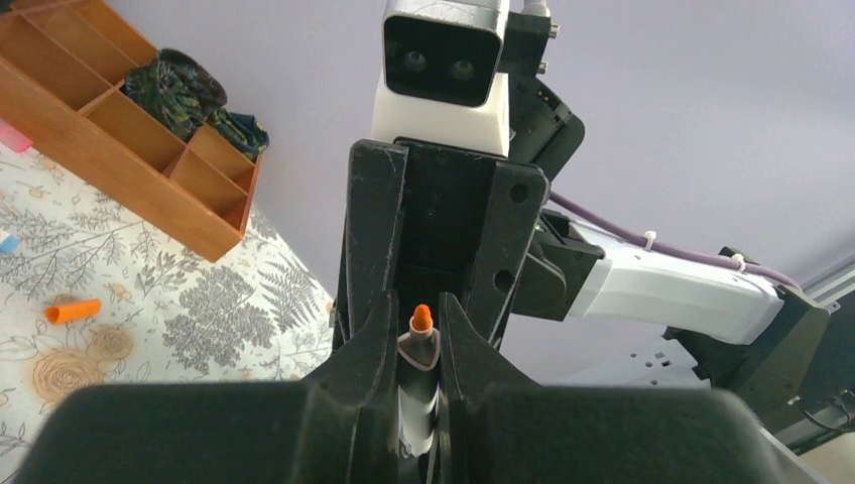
Relative to my fingers, the orange cap at (60, 313) is on my left.
In the photo, the blue cap at (10, 242) is found to the left of the gripper.
Looking down the gripper's axis, the fingertips are behind the blue cap at (10, 242) by 4.3 inches.
Relative to the camera, the orange cap at (60, 313) sits at a depth of 11.3 inches.
